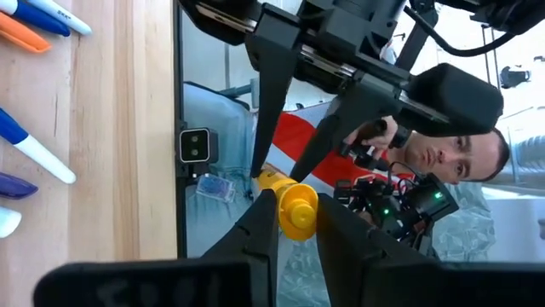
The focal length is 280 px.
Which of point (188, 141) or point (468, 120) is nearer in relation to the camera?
point (468, 120)

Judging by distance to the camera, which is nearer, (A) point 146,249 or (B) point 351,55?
(B) point 351,55

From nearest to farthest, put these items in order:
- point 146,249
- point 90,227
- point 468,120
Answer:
point 468,120
point 90,227
point 146,249

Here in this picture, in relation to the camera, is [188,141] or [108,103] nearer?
[108,103]

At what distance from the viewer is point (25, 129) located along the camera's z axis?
0.210 metres

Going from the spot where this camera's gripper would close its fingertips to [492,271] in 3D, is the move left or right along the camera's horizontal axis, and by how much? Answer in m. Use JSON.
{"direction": "right", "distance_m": 0.019}

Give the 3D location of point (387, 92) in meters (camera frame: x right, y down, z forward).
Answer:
(0.060, -0.034, 0.146)

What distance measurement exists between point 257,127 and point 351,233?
9.4cm

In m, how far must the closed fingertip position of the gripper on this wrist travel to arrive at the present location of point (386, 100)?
0.078

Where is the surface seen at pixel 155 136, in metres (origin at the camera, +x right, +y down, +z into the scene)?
(-0.148, -0.024, 0.340)

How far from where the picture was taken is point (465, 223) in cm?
131.5

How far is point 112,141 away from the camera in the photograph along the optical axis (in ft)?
0.928

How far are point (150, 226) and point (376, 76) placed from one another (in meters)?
0.293

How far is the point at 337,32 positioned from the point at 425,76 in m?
0.059

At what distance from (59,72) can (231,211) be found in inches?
24.63

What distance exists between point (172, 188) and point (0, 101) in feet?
0.644

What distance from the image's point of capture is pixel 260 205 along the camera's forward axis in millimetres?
91

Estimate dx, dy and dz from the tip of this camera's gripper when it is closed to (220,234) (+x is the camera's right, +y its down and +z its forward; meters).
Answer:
(-0.158, 0.197, 0.646)

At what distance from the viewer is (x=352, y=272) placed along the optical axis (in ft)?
0.217

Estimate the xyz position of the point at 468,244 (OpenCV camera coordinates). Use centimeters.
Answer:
(92.5, 42.0, 130.2)

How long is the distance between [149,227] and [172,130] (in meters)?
0.129

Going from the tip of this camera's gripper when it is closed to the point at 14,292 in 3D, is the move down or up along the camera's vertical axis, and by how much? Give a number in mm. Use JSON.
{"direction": "down", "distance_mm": 79}

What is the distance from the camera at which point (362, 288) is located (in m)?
0.062

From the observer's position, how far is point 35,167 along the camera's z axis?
21.4cm

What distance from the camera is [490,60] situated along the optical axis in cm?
265.6

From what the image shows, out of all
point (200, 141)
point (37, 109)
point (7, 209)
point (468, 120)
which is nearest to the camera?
point (468, 120)

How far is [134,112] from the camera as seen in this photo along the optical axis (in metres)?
0.312
